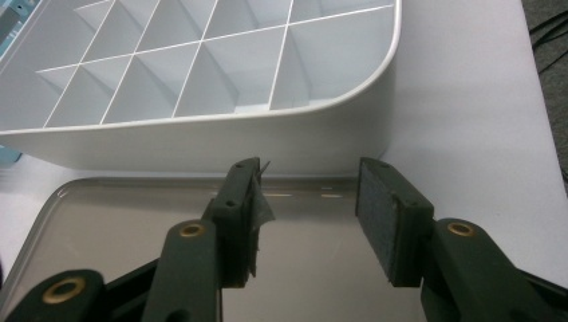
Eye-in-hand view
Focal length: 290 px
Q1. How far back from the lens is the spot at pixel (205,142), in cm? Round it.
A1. around 15 cm

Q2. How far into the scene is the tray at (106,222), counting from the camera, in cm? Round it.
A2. around 22 cm

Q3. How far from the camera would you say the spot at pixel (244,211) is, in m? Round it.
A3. around 0.08 m

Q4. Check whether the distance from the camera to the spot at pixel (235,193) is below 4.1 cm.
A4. nope

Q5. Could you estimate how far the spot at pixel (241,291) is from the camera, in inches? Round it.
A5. around 6 in

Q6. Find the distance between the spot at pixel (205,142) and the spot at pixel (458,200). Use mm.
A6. around 132 mm

